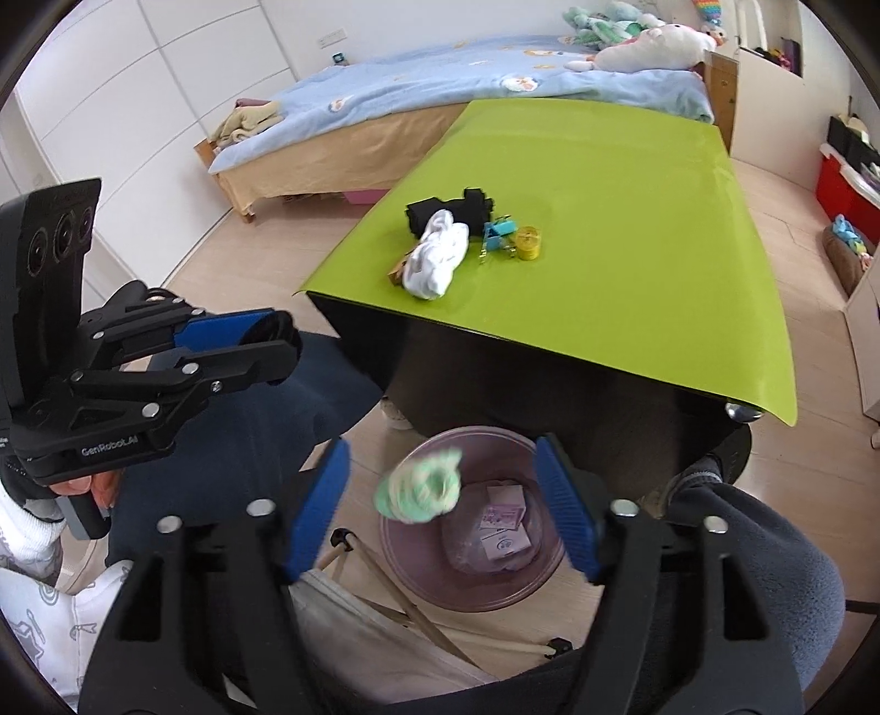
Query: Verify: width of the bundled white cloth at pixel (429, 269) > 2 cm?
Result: Yes
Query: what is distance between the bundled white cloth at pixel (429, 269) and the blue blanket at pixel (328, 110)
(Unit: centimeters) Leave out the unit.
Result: 89.4
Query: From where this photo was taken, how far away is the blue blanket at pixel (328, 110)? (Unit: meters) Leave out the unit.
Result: 0.752
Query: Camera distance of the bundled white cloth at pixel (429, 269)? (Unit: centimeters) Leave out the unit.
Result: 23.1
